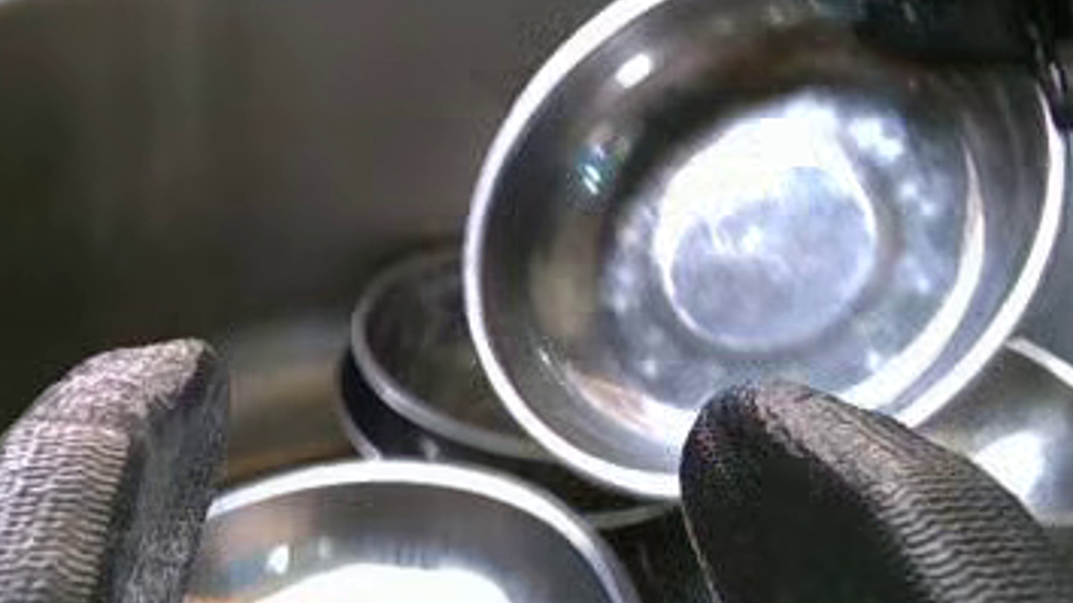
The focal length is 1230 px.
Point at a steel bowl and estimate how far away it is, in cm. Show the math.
Pixel: (725, 195)
Edges: (469, 293), (1049, 118)
Span in the image = √((1049 − 469)² + (293 − 118)²) = 606 px
Physical span ≈ 16.0 cm
Distance = focal length × physical span ÷ span in the image = 1230 × 16.0 ÷ 606 = 32.5 cm
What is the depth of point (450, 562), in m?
0.410
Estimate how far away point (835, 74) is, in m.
0.340
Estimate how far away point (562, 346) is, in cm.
37.5
